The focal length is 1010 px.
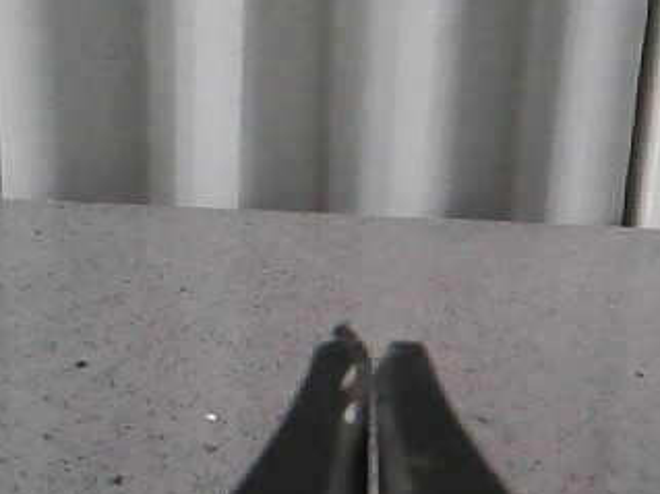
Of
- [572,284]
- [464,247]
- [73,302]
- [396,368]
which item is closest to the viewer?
[396,368]

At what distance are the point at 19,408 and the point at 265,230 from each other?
229 mm

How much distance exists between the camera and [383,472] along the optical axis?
9.7cm

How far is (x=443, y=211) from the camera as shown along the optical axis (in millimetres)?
673

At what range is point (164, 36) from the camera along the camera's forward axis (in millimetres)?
651

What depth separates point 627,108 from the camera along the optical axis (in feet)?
2.094

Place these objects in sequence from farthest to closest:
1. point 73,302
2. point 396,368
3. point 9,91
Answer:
point 9,91
point 73,302
point 396,368

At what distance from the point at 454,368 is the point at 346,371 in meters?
0.375

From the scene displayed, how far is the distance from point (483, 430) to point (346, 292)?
0.468 ft

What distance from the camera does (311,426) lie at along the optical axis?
95mm

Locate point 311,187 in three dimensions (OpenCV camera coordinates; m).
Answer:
(-0.013, -0.041, 0.694)

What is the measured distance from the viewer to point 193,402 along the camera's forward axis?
440 millimetres

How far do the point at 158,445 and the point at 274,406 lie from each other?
0.173 feet

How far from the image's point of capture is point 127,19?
653 millimetres

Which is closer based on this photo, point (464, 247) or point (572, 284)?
point (572, 284)

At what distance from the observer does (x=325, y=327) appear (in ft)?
1.666

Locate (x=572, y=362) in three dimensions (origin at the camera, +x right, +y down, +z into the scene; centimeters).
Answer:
(11.4, 5.4, 48.2)

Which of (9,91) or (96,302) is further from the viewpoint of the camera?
(9,91)

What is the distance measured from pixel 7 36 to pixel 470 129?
11.93 inches

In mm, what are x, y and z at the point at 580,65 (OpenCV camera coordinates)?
(159, -115, 630)

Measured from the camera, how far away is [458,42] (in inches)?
24.84

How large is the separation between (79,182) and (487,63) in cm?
28.3

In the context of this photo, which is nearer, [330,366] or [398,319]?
[330,366]
